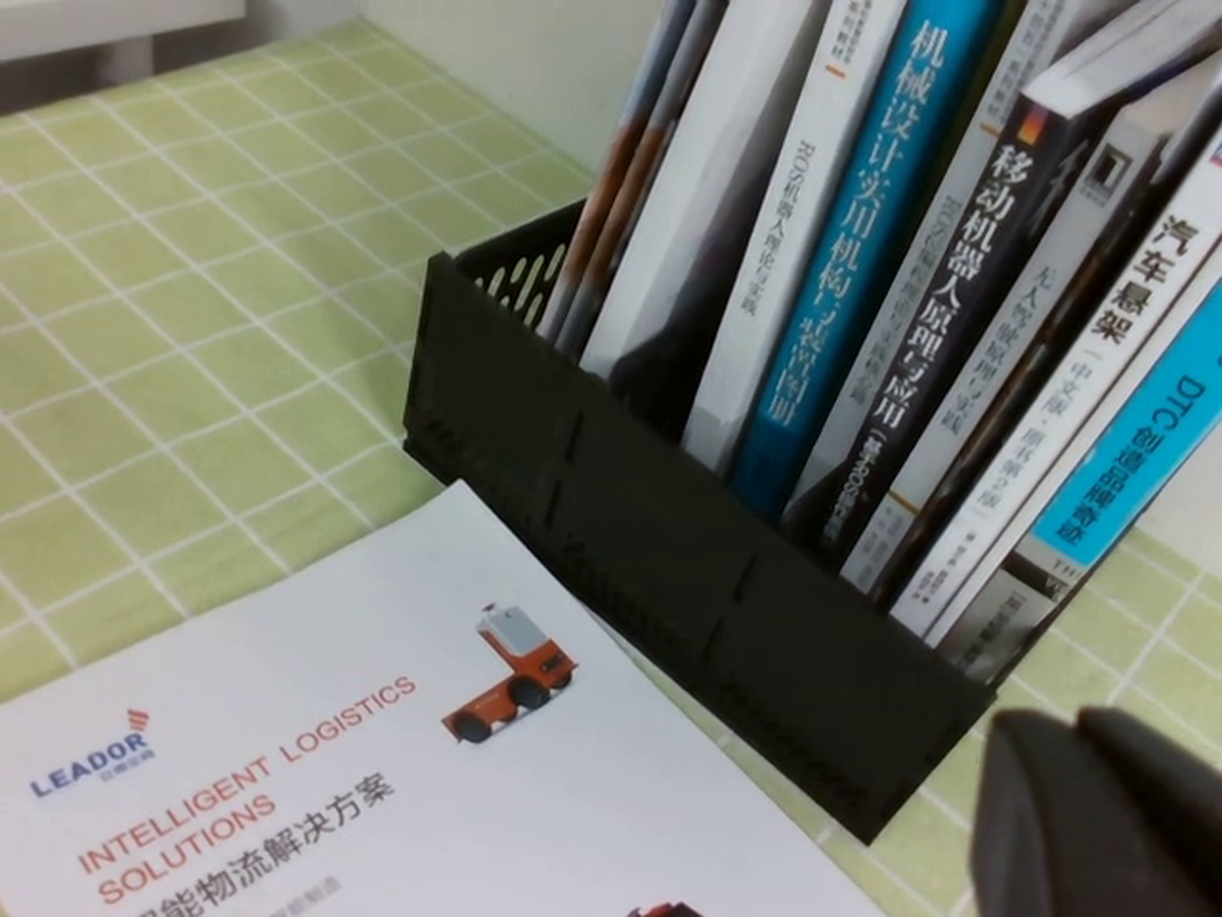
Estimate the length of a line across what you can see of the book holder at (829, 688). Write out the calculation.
Physical size ≈ 24.3 cm
Opposite edges: (428, 269), (961, 735)
Size in pixels = √((961 - 428)² + (735 - 269)²) = 708 px
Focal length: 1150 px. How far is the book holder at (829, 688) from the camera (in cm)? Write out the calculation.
Distance = focal length · physical size / size in pixels = 1150 · 24.3 / 708 = 39.5 cm
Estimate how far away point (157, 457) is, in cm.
45.9
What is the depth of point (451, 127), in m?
0.687
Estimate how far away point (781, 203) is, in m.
0.368
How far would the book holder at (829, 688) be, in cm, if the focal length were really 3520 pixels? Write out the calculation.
Distance = focal length · physical size / size in pixels = 3520 · 24.3 / 708 = 120.8 cm
